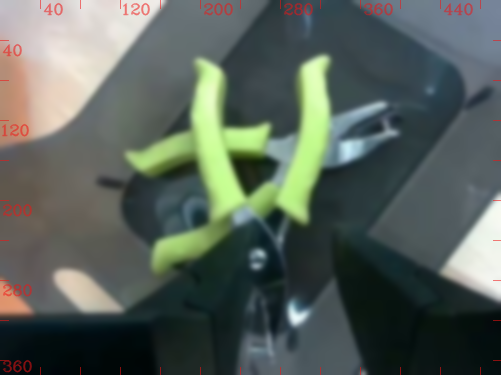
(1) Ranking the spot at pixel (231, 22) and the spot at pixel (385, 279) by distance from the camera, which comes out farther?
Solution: My answer is the spot at pixel (231, 22).
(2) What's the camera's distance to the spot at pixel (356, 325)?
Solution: Looks like 8.7cm.
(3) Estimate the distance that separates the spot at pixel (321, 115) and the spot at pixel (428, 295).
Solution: It comes to 10.0cm.
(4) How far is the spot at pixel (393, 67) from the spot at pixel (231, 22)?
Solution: ~9.5cm
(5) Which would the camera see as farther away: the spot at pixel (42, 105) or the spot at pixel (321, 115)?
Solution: The spot at pixel (42, 105) is deeper.
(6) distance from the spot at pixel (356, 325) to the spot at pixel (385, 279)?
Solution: It comes to 2.5cm.
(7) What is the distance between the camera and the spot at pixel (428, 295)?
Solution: Estimated at 6.1cm.
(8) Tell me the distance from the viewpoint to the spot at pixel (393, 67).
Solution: Depth: 17.8cm.
